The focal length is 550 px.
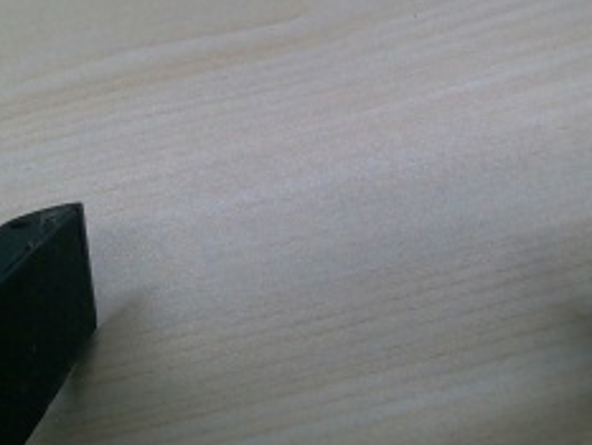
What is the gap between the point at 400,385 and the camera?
0.323ft

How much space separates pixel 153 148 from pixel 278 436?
66 millimetres

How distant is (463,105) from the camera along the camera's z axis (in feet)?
0.41

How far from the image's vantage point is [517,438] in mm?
94

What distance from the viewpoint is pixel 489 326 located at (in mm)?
102

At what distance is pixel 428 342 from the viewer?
0.334 feet

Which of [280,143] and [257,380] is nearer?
[257,380]

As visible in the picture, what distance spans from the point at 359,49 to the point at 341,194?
40mm

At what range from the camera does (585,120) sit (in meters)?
0.12

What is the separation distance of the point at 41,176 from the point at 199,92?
0.04 meters

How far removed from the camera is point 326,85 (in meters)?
0.13

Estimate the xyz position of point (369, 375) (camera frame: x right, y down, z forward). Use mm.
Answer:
(13, 27, 100)

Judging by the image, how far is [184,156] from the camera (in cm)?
12.1

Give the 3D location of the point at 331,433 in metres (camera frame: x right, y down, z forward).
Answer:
(0.006, 0.036, 0.096)

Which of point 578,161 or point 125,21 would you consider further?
point 125,21

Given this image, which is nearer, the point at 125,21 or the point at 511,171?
the point at 511,171

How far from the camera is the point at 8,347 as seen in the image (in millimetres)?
69

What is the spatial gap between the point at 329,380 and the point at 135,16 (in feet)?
0.33

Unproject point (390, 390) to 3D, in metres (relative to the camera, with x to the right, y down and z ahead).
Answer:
(0.017, 0.030, 0.098)

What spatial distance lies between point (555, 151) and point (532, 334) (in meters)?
0.04
